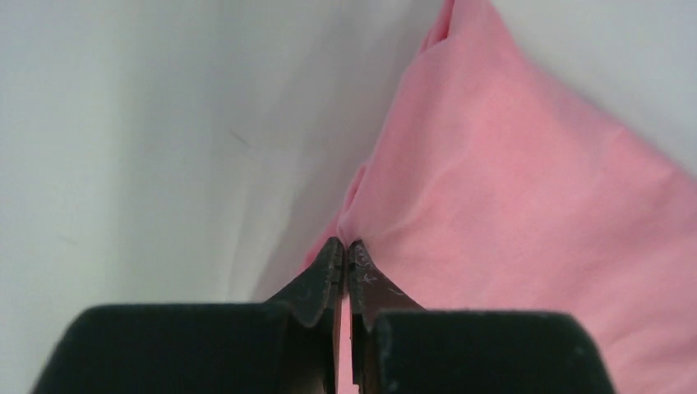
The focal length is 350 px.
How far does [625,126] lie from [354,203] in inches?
5.48

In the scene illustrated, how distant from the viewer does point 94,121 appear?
0.18m

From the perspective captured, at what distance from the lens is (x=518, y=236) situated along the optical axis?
0.18 m

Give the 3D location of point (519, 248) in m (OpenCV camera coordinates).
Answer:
(0.088, 0.025, 0.182)

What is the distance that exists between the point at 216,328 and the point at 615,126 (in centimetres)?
20.3

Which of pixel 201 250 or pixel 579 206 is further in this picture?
pixel 201 250

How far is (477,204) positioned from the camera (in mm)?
172

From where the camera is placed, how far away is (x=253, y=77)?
6.83 inches

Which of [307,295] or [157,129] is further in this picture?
[157,129]

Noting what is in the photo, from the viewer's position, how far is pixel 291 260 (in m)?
0.21

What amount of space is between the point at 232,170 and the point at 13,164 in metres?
0.12

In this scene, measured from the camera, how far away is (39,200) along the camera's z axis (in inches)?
7.75

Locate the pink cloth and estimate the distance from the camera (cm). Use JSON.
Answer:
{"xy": [509, 188], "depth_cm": 17.1}

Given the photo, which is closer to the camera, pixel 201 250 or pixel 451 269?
pixel 451 269

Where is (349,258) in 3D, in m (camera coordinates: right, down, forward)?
(0.000, 0.019, 0.120)

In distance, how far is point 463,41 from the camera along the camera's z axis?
0.15 meters

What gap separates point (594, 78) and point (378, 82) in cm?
10.6

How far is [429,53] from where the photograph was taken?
154 mm
